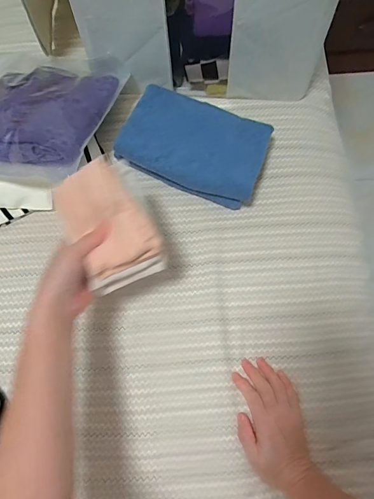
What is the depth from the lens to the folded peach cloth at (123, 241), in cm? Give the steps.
Opposite edges: (82, 167), (135, 281)
Actual size parallel to the image plane ≈ 15.0 cm
Apparent size = √((135 - 82)² + (281 - 167)²) = 126 px
Focal length ≈ 370 px
Depth = focal length · actual size / apparent size = 370 · 15.0 / 126 = 44.0 cm
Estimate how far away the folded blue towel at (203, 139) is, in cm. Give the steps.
Opposite edges: (125, 123), (261, 171)
Actual size parallel to the image plane ≈ 23.7 cm
Apparent size = √((261 - 125)² + (171 - 123)²) = 144 px
Depth = focal length · actual size / apparent size = 370 · 23.7 / 144 = 60.9 cm
